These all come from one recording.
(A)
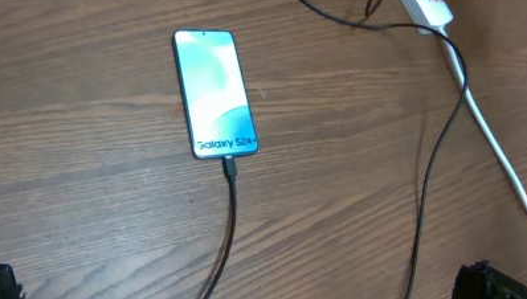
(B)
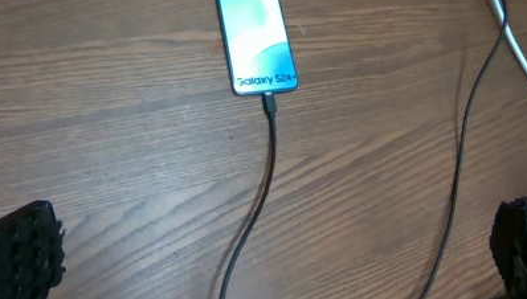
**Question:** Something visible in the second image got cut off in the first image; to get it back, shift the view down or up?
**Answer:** down

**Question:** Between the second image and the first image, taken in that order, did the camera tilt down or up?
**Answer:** up

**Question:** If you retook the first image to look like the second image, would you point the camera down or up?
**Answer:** down

